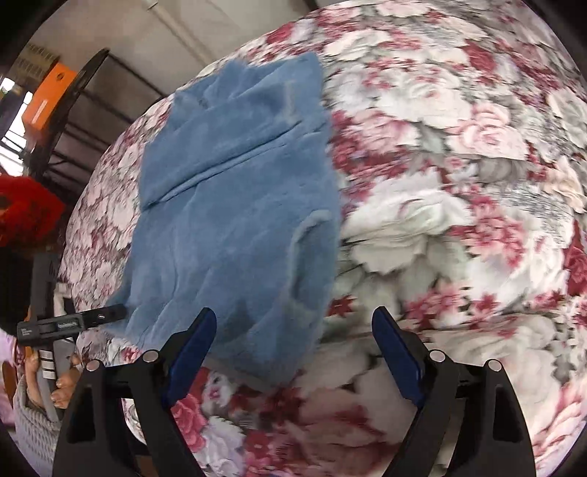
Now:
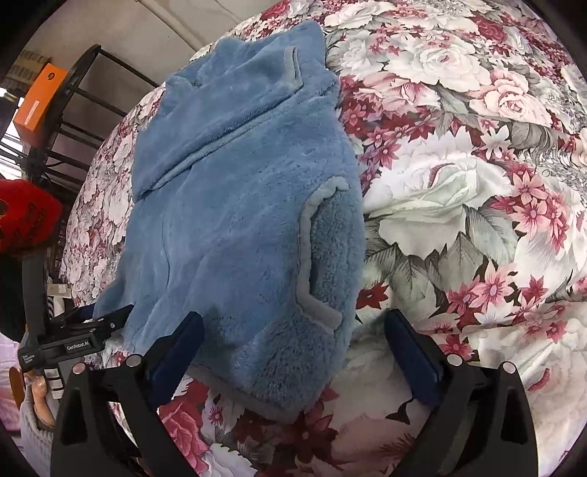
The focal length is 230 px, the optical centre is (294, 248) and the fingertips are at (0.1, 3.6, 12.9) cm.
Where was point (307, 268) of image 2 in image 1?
[293, 280]
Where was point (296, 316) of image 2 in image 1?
[283, 314]
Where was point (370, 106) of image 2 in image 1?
[356, 144]
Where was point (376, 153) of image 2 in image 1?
[357, 189]
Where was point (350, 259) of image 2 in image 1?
[326, 276]
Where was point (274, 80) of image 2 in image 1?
[274, 113]
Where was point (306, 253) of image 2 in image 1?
[293, 269]
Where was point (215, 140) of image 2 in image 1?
[220, 163]
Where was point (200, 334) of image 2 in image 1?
[213, 328]
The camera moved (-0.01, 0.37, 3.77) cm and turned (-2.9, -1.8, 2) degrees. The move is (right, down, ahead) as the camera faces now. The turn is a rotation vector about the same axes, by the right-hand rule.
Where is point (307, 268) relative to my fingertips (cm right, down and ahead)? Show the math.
In image 1: (293, 280)
Lens distortion: small
With the camera's turn undone = (293, 280) rotated by (2.9, 1.8, -2) degrees = (301, 268)
Parallax in x = 301 - 307 = -6 px, too small to triangulate
Depth ≈ 11.5 cm
Right of the camera = (x - centre x) · depth / focal length = (307 - 294) · 11.5 / 230 = 0.7 cm
Down from the camera = (y - centre y) · depth / focal length = (268 - 248) · 11.5 / 230 = 1.0 cm
From the fingertips = (right, down, depth) - fingertips = (0.7, 1.0, 11.5) - (0.1, 3.6, 12.9) = (0.6, -2.6, -1.4) cm
Is that point where the fingertips would close? no
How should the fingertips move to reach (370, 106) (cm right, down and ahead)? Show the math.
In image 1: (356, 144)
Lens distortion: too large to triangulate
Depth ≈ 15.7 cm
Right of the camera ≈ 6.3 cm
Down from the camera ≈ -11.8 cm
From the fingertips = (right, down, depth) - fingertips = (6.3, -11.8, 15.7) - (0.1, 3.6, 12.9) = (6.2, -15.4, 2.8) cm
Is that point where the fingertips would close? no
